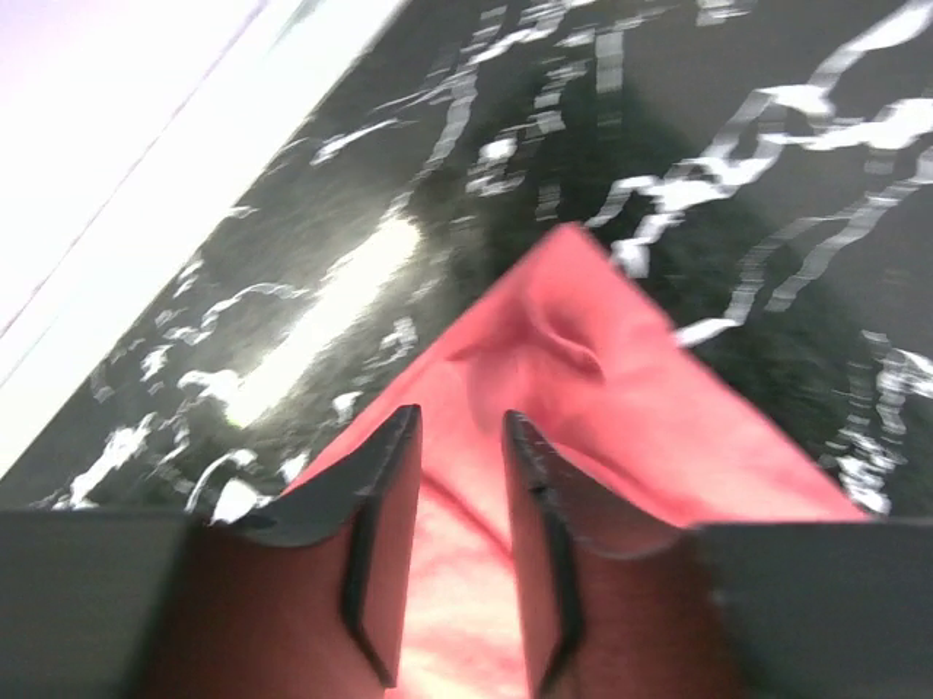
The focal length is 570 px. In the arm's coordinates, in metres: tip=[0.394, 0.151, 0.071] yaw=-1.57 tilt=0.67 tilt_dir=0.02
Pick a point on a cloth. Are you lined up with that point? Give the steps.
Cloth: pixel (564, 342)
Where the gripper would land if lowered vertically: (466, 379)
Error right in the image ≈ 0.034 m
Error up in the image ≈ 0.015 m
Image right, in the arm's axes = (cos(yaw), sin(yaw)) = (cos(-1.57), sin(-1.57)) = (0.001, -1.000)
Image up, in the arm's axes = (-sin(yaw), cos(yaw)) = (1.000, 0.001)
Move = error right · image right + error up · image up = 0.034 · (0.001, -1.000) + 0.015 · (1.000, 0.001) = (0.015, -0.034) m
Target = tip + move = (0.394, 0.151) + (0.015, -0.034) = (0.409, 0.117) m
Distance to move = √(0.015² + (-0.034)²) = 0.037 m
Lined up (within 0.02 m)? 0.037 ≥ 0.02, so no
